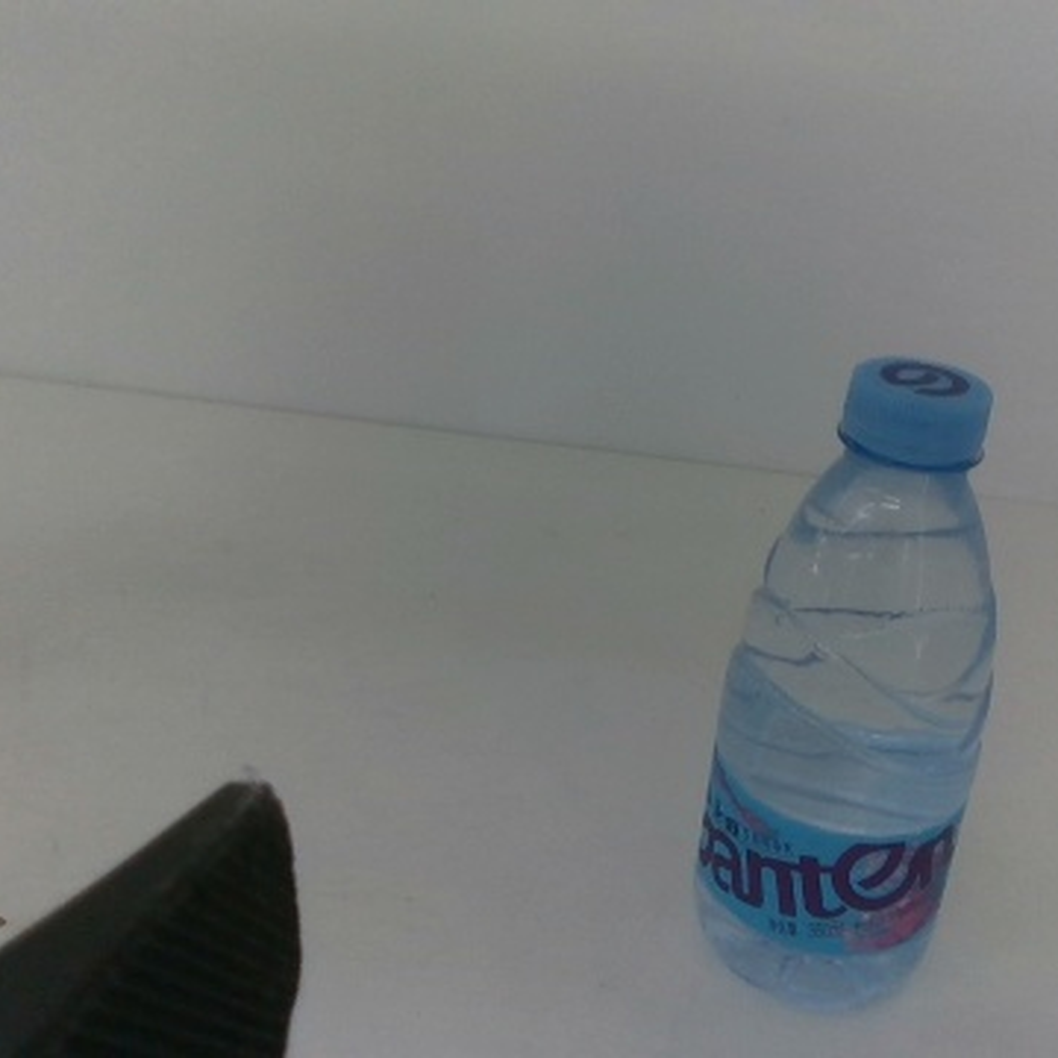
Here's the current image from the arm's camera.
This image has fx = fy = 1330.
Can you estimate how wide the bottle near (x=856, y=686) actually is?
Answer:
About 6.1 centimetres.
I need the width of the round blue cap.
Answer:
About 3.0 centimetres.
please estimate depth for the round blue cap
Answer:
About 28.0 centimetres.
